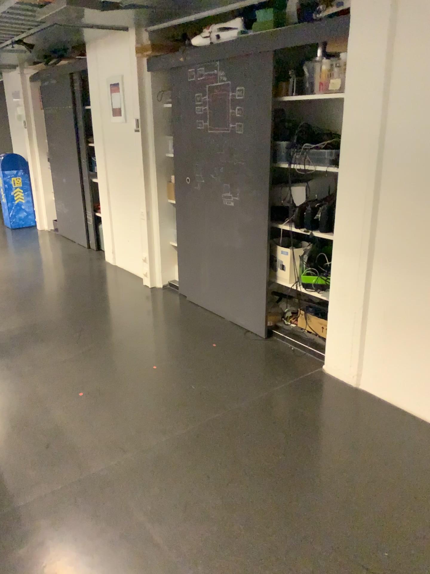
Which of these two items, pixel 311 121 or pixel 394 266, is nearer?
pixel 394 266

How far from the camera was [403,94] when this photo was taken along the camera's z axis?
2.20m

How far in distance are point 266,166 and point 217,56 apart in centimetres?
86

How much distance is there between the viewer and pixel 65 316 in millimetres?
3883

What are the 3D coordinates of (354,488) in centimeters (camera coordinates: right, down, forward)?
(59, 88, 202)

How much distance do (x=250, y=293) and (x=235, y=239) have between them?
41 centimetres

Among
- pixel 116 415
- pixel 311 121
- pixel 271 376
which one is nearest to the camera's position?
pixel 116 415

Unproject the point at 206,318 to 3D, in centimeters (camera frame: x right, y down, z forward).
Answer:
(-6, 30, 383)

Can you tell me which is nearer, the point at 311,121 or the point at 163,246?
the point at 311,121

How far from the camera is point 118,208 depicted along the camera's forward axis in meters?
4.92

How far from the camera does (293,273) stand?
10.6ft

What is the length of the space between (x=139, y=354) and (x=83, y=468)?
3.73 ft

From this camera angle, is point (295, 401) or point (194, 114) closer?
point (295, 401)

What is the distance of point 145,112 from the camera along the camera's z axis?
13.4 ft

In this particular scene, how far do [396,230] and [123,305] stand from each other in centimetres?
247

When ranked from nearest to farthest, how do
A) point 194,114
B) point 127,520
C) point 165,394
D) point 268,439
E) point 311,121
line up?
point 127,520, point 268,439, point 165,394, point 311,121, point 194,114

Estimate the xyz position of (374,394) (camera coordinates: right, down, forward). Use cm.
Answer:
(91, 64, 269)

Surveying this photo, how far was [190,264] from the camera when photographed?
409 cm

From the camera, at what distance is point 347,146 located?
8.16 ft

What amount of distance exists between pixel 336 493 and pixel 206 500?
0.55 m

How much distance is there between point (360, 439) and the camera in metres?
2.33

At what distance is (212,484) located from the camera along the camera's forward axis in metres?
2.06

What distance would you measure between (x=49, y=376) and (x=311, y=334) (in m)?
1.74
